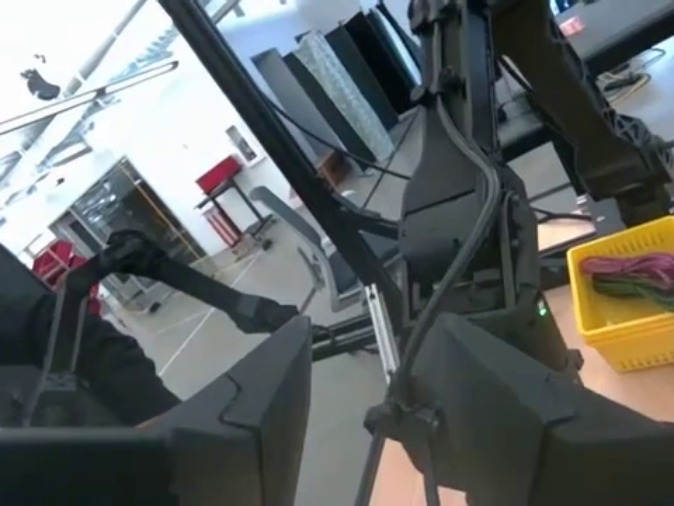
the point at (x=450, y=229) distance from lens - 26.5 cm
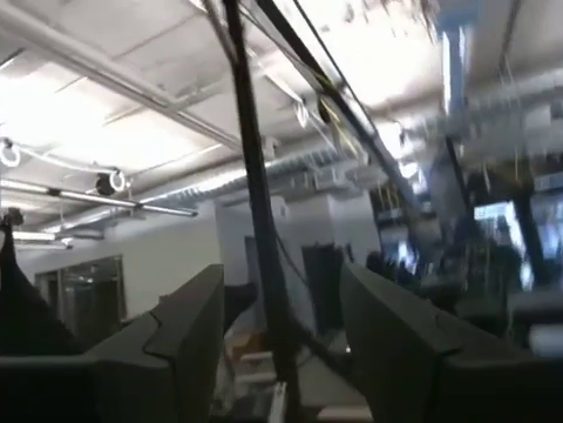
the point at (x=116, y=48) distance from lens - 293.6 cm
